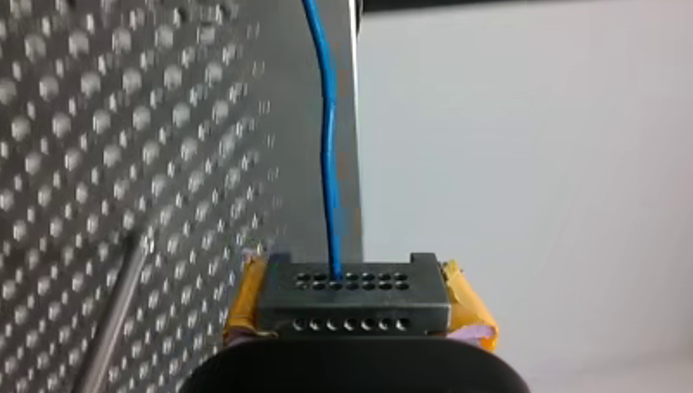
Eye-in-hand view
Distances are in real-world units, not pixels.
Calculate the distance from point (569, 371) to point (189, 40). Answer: About 143.2 cm
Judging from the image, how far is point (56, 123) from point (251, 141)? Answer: About 9.8 cm
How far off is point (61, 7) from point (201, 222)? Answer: About 12.8 cm
